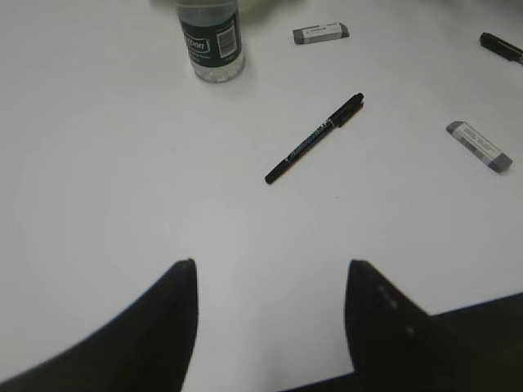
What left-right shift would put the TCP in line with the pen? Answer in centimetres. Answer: 4.7 centimeters to the right.
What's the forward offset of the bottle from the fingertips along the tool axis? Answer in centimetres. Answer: 30.8 centimeters.
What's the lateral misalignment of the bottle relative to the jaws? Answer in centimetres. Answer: 5.2 centimeters to the left.
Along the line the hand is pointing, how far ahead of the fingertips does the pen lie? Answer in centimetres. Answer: 27.9 centimeters.
